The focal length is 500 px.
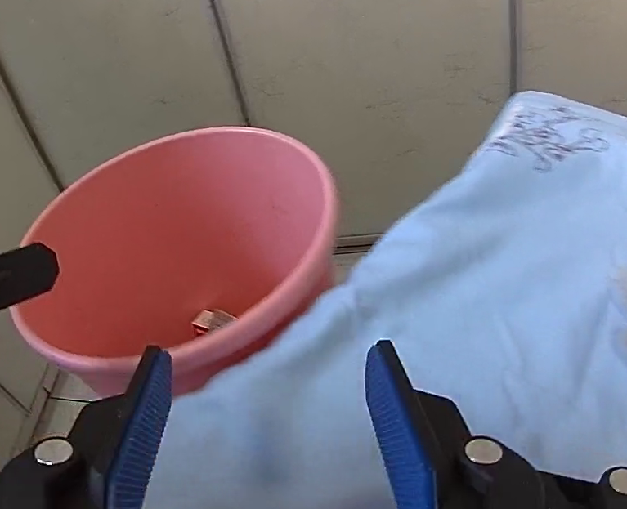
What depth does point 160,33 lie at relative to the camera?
631mm

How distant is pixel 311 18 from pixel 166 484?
59.0cm

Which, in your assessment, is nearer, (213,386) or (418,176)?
(213,386)

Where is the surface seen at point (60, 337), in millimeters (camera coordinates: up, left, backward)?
(-60, 174, -314)

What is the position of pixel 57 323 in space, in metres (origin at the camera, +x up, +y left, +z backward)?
(-0.051, 0.180, -0.322)

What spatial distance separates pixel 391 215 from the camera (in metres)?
0.846

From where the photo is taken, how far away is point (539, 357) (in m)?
0.211

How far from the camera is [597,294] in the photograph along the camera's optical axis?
22.7 cm

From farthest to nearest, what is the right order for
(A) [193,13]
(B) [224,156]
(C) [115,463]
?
(A) [193,13]
(B) [224,156]
(C) [115,463]

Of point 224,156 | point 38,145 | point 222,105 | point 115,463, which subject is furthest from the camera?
point 38,145

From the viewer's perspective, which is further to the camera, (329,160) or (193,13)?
(329,160)

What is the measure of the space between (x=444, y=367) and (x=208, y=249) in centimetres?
27.8

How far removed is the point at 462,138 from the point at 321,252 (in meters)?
0.544

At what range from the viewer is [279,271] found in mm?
446

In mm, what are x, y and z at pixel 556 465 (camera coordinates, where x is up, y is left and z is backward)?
(-86, -100, -175)

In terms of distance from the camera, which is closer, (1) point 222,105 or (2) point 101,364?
(2) point 101,364

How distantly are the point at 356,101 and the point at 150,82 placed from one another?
307 millimetres

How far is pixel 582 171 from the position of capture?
0.280 meters

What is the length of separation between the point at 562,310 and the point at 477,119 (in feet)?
1.783

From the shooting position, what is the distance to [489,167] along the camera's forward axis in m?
0.289

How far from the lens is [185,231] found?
1.410ft

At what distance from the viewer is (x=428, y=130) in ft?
2.371

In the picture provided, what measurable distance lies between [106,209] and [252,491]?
27.5 cm
